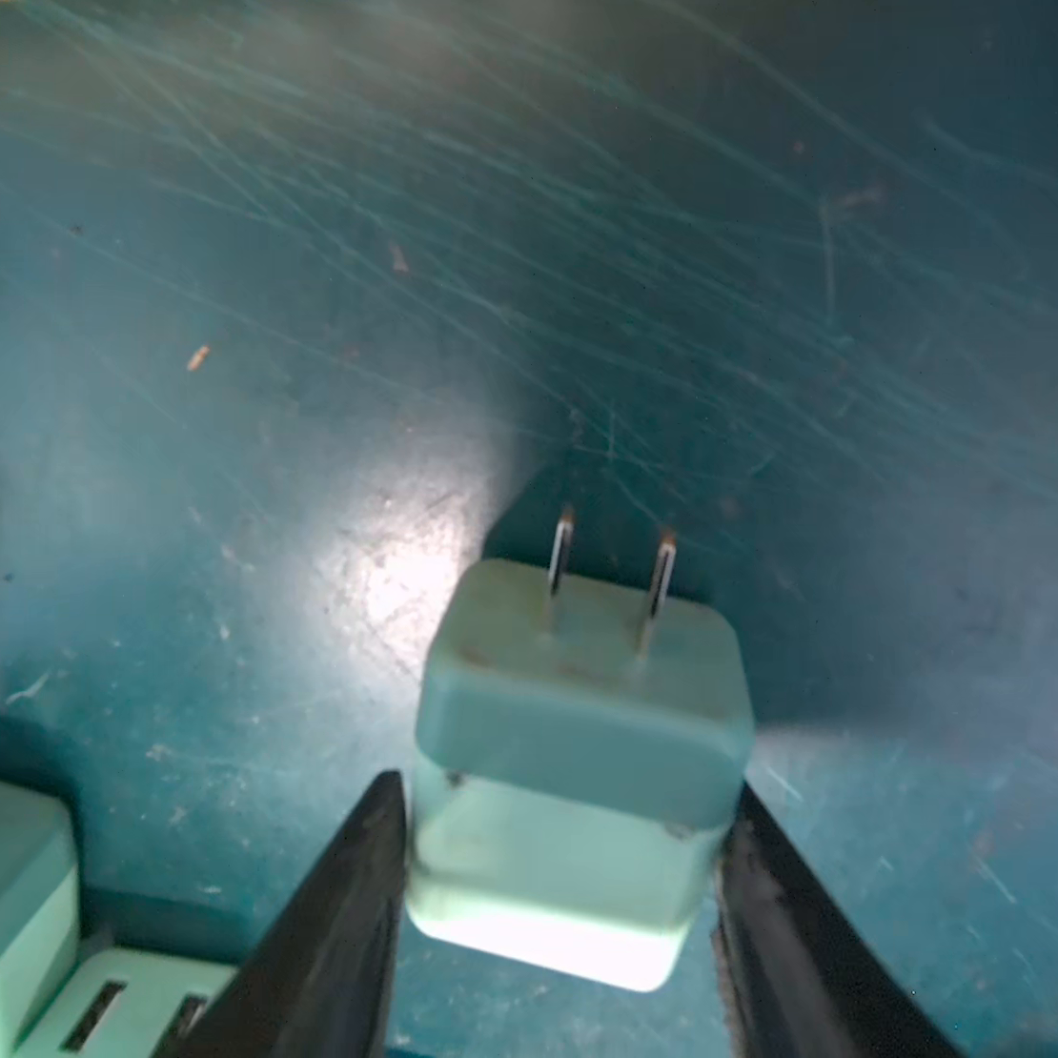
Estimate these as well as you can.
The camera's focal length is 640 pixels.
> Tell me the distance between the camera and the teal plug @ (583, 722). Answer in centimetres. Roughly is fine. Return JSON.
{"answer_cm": 8}
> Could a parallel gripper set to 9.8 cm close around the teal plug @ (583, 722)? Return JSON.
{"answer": true}
